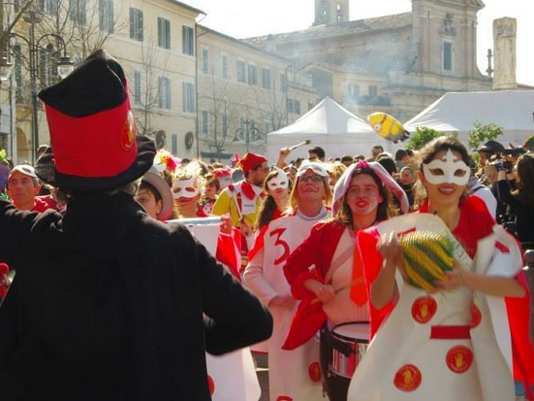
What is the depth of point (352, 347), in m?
5.230
